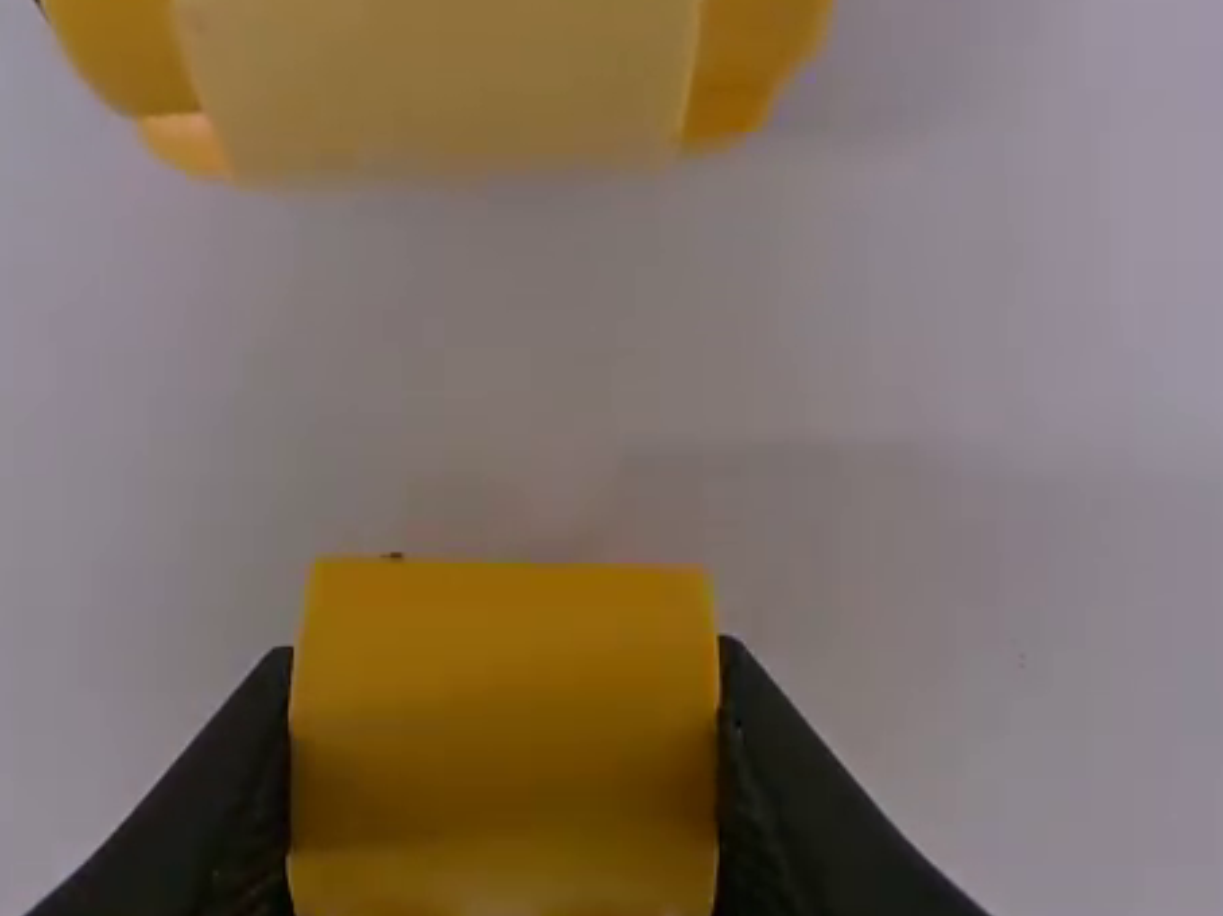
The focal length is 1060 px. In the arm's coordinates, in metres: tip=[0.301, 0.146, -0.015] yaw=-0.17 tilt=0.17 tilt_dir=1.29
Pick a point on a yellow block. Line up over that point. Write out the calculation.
Yellow block: pixel (499, 734)
Going straight down, the gripper lands at: (498, 704)
Offset right in the image ≈ 0.000 m
Offset up in the image ≈ 0.007 m, ignoring height (the point only appears below the landing spot because of the viewpoint)
Image right, in the arm's axes = (cos(yaw), sin(yaw)) = (cos(-0.17), sin(-0.17)) = (0.986, -0.169)
Image up, in the arm's axes = (-sin(yaw), cos(yaw)) = (0.169, 0.986)
Move = offset right · image right + offset up · image up = 0.000 · (0.986, -0.169) + 0.007 · (0.169, 0.986) = (0.001, 0.007) m
New position = tip + move = (0.301, 0.146) + (0.001, 0.007) = (0.302, 0.153) m
Length of the move = √(0.001² + 0.007²) = 0.007 m
Lined up already (within 0.02 m)? 0.007 < 0.02, so yes
